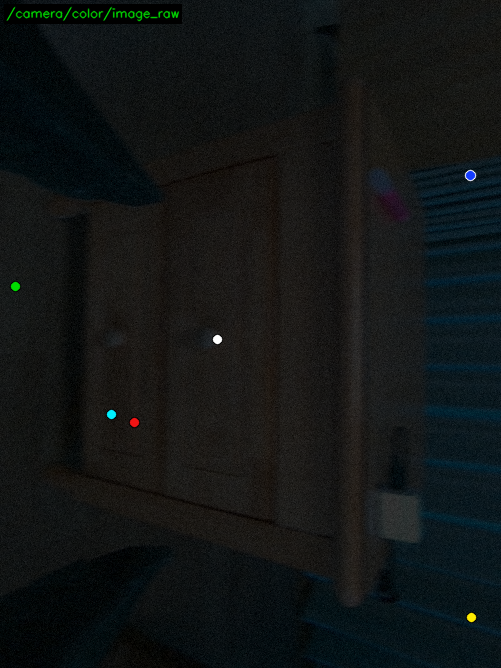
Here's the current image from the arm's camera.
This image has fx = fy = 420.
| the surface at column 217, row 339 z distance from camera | 454 mm |
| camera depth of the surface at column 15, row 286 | 609 mm |
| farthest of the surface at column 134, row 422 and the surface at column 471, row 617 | the surface at column 471, row 617 |
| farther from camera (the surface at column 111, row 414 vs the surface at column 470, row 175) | the surface at column 470, row 175 |
